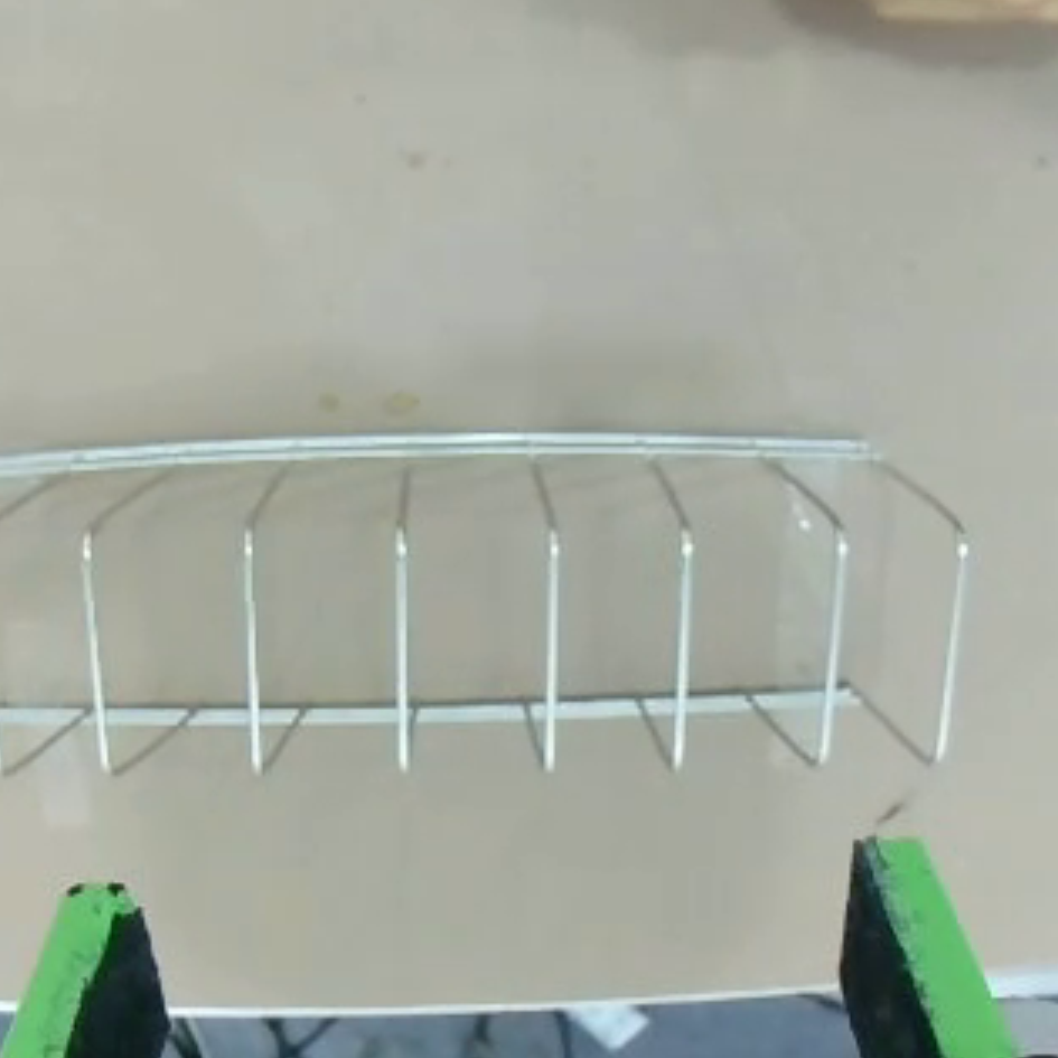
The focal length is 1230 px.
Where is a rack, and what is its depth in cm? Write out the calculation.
Location: (502, 492)
Edges: (406, 434), (409, 770)
Apparent size = sqrt((409 - 406)**2 + (770 - 434)**2) = 336 px
Physical size ~ 11.3 cm
Depth = focal length * physical size / apparent size = 1230 * 11.3 / 336 = 41.4 cm
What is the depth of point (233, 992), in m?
0.435
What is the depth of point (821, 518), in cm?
40.1
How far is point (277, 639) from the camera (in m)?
0.402
